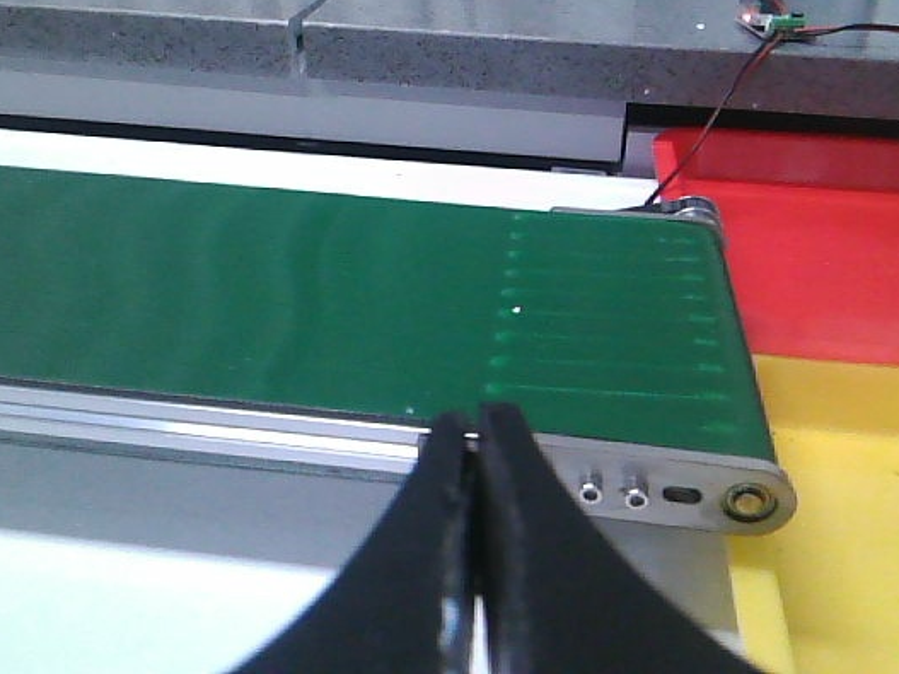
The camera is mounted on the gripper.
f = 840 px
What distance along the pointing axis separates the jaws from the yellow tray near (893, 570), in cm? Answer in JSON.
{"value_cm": 14.5}
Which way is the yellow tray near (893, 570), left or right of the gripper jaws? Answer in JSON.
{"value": "right"}
